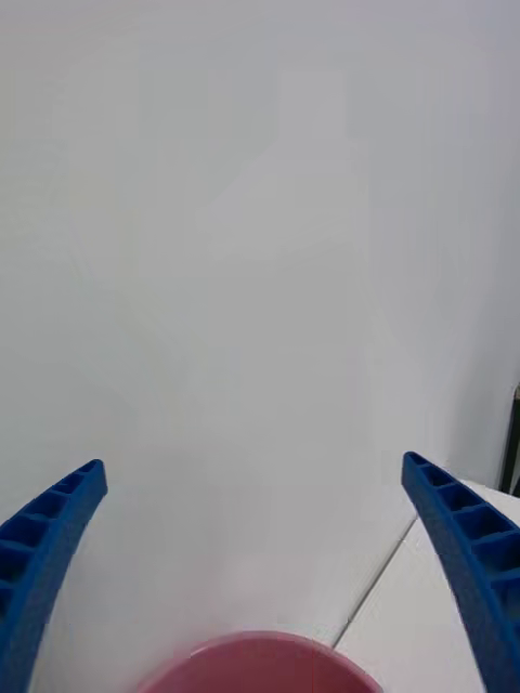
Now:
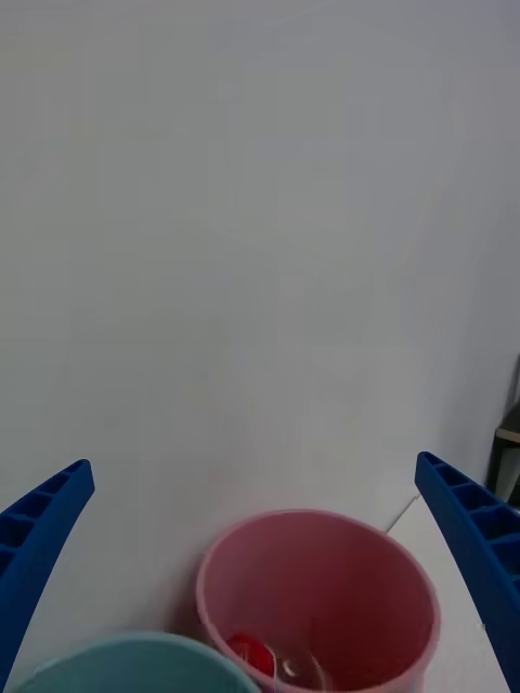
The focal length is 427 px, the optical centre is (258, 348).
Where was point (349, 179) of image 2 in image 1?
[291, 115]
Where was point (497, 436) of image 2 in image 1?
[516, 398]
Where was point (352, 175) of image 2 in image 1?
[297, 108]
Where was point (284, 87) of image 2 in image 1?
out of view
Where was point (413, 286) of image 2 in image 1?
[411, 261]
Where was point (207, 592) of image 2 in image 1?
out of view
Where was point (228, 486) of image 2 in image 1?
[121, 640]
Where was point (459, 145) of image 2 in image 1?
[470, 50]
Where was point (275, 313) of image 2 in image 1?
[170, 364]
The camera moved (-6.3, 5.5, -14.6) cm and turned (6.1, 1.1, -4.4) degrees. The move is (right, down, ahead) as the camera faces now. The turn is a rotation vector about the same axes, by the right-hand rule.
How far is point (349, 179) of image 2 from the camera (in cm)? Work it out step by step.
Same point in image 1: (291, 115)
Lens distortion: small
Without the rotation = (291, 115) rotated by (-6.1, -1.1, 4.4) degrees = (297, 174)
Parallax in x = 297 - 349 = -52 px
Pixels from centre = 297 - 258 = 39 px
Depth = (focal length * move right - pixels from centre * move ahead) / parallax = (427 * (-6.3) - 39 * (-14.6)) / (-52) = (-2690.1 - (-569.4)) / (-52) = -2120.7 / (-52) = 40.8 cm
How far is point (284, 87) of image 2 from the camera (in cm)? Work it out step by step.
Same point in image 1: out of view, so can't triangulate
Depth by eye: about 30.5 cm
